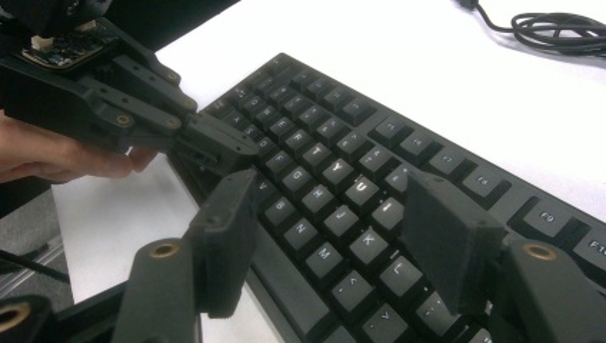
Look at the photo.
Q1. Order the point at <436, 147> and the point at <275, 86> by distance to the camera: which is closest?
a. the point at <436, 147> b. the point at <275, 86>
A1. a. the point at <436, 147>

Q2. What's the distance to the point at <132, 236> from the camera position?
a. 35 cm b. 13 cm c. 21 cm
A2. c. 21 cm

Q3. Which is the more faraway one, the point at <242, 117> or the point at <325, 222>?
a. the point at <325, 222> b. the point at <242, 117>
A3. b. the point at <242, 117>

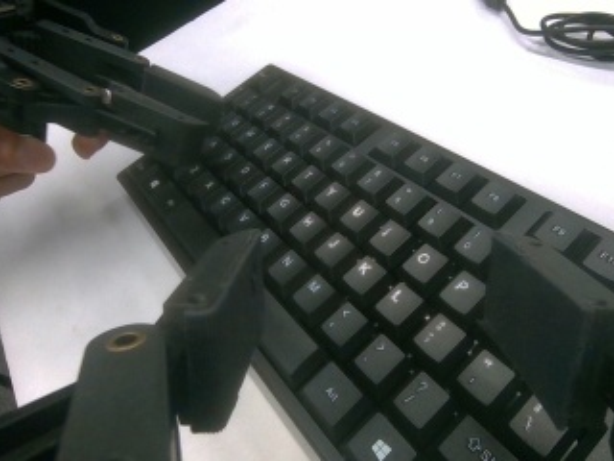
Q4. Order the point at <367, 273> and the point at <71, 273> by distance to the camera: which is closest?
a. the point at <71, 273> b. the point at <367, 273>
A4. b. the point at <367, 273>

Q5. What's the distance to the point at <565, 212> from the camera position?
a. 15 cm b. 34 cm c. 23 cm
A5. a. 15 cm

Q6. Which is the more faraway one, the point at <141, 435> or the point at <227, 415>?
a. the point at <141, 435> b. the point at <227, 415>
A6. b. the point at <227, 415>

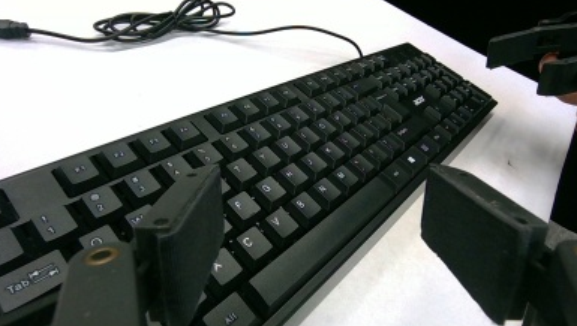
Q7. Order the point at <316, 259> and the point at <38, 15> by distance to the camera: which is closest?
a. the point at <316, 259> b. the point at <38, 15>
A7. a. the point at <316, 259>

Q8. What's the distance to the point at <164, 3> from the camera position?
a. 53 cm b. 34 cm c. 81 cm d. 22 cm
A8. b. 34 cm

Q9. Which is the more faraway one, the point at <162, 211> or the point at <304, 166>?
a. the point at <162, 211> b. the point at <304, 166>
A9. b. the point at <304, 166>

